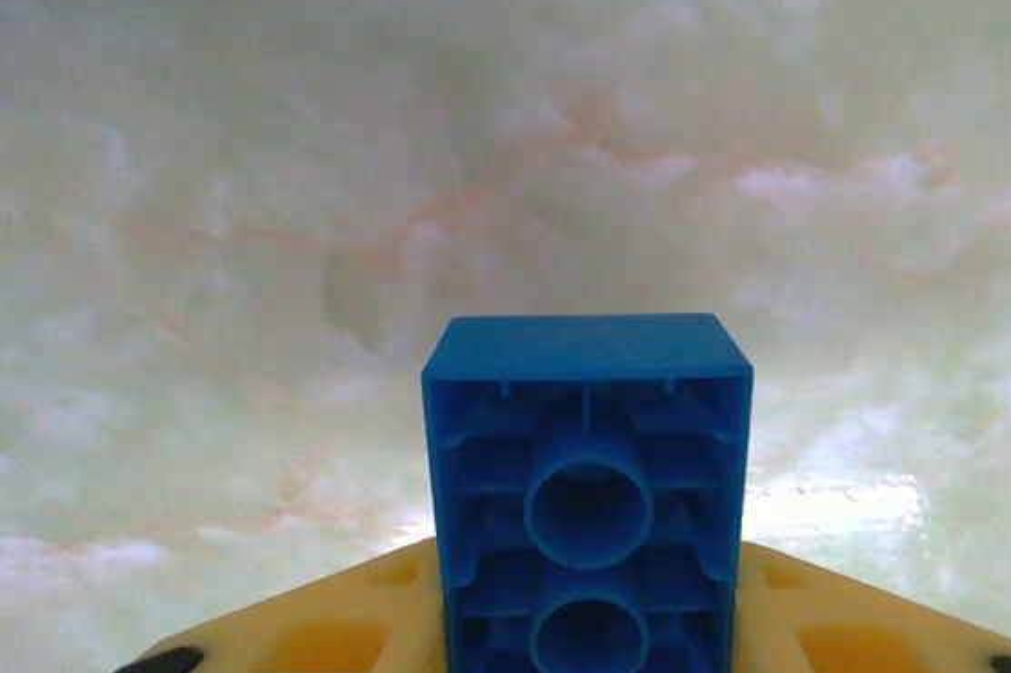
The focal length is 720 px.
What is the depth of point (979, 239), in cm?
13.9
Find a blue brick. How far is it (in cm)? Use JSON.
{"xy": [588, 435], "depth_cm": 7.6}
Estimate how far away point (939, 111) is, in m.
0.134
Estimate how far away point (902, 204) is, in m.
0.137
